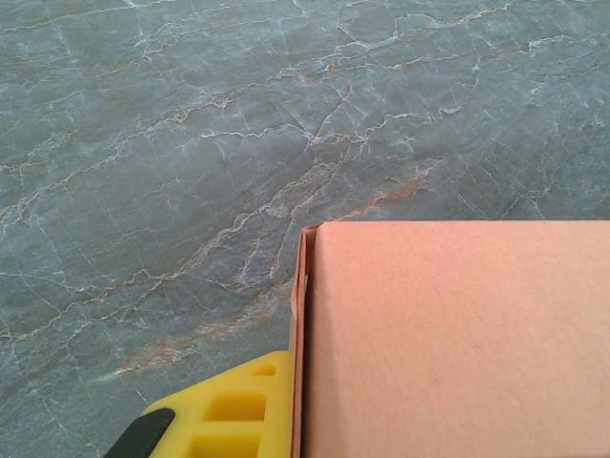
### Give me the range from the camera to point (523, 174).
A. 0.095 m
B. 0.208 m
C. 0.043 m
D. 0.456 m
B. 0.208 m

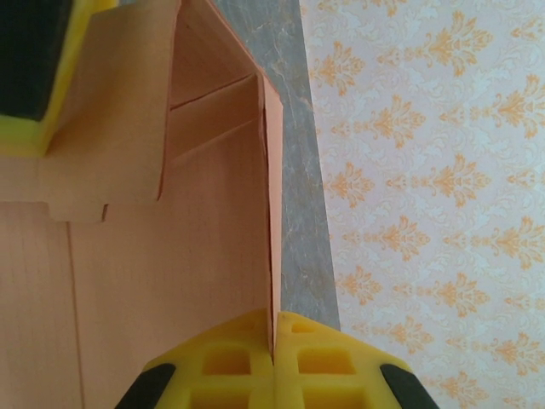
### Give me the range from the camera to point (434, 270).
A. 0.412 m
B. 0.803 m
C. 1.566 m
A. 0.412 m

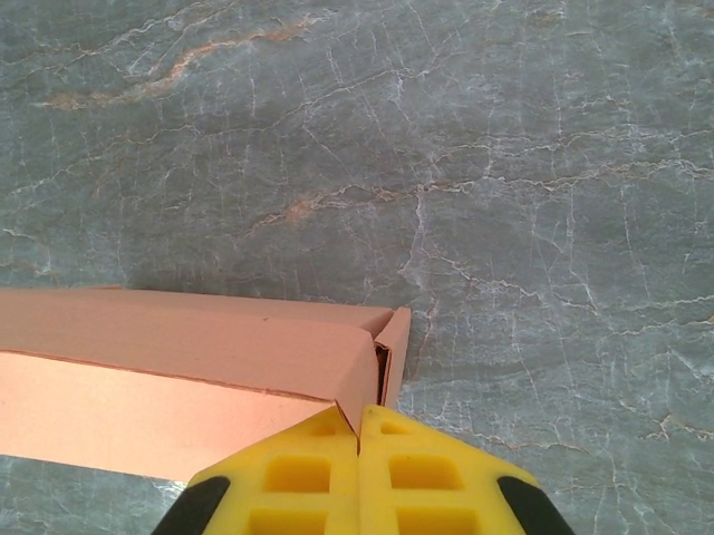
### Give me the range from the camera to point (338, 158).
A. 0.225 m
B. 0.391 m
A. 0.225 m

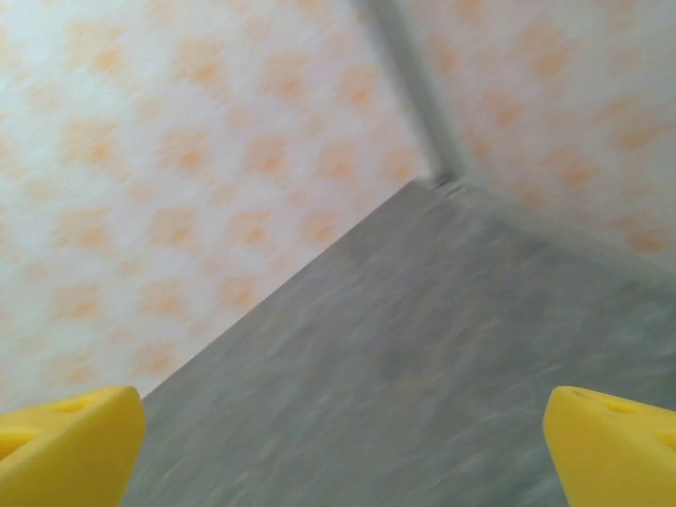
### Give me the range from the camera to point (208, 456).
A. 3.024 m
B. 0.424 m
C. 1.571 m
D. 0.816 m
B. 0.424 m

